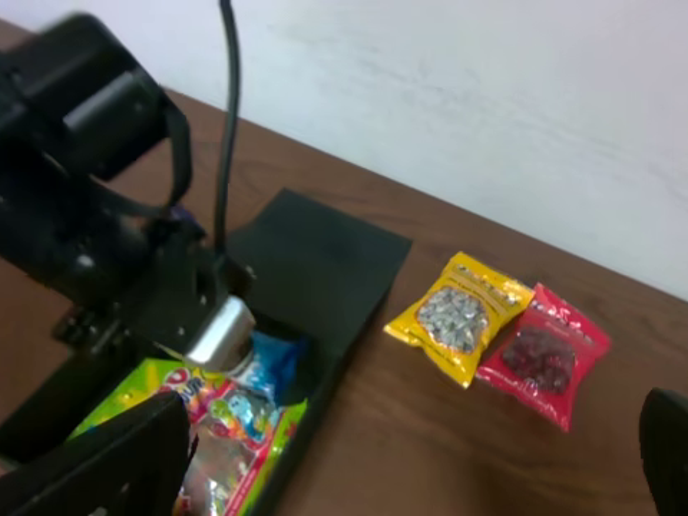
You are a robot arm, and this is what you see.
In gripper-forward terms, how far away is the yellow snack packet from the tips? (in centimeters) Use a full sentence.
In the gripper's forward direction, the gap from the tips to the yellow snack packet measures 38 cm.
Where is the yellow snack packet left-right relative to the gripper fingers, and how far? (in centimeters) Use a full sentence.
Measured sideways from the fingers, the position of the yellow snack packet is 5 cm to the right.
